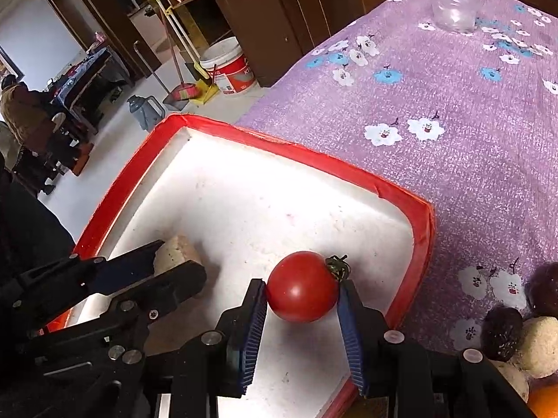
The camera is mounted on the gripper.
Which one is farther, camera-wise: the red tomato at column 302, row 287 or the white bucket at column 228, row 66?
The white bucket
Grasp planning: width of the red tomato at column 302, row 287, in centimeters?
2.9 centimeters
